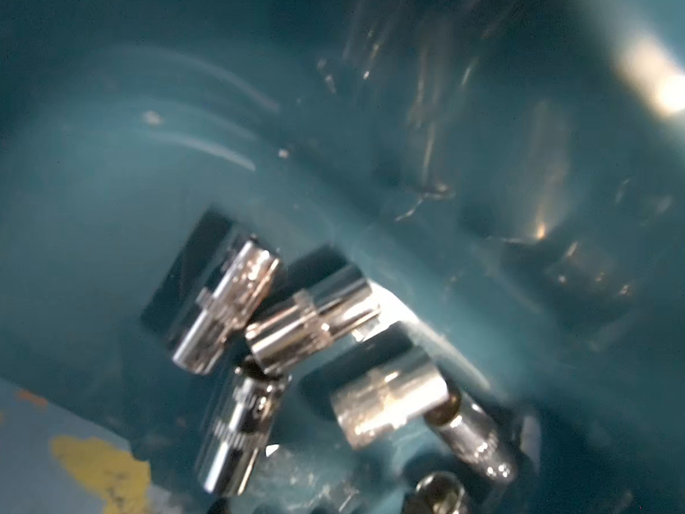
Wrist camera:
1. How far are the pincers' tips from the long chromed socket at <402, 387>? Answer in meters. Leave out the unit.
0.032
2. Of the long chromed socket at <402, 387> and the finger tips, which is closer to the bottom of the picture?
the finger tips
